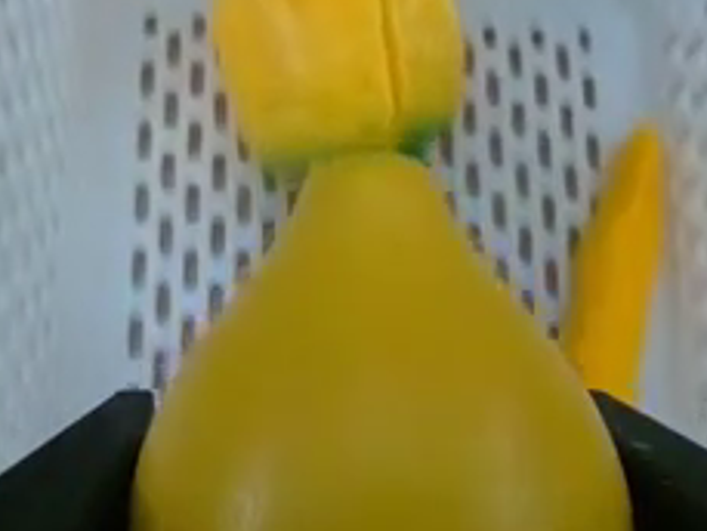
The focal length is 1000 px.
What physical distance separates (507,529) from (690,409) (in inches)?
5.88

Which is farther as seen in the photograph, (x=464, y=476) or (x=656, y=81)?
(x=656, y=81)

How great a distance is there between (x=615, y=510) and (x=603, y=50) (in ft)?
0.541

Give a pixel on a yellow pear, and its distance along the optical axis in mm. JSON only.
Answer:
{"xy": [378, 507], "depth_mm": 70}

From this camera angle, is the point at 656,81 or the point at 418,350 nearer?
the point at 418,350

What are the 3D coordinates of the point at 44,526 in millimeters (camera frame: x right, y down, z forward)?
(-23, 19, 71)

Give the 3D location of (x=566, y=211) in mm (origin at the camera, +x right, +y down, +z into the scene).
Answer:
(44, -11, 216)

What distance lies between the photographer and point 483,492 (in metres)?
0.071

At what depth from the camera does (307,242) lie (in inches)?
3.46

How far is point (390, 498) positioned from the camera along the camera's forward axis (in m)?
0.071

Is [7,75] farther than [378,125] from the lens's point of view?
No

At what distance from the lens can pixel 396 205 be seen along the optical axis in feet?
0.291

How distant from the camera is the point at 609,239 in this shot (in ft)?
0.682

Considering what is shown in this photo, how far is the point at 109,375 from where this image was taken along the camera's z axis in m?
0.193

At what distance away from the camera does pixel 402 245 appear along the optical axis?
3.35 inches

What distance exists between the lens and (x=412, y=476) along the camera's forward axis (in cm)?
7.1

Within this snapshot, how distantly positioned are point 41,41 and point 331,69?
2.07 inches
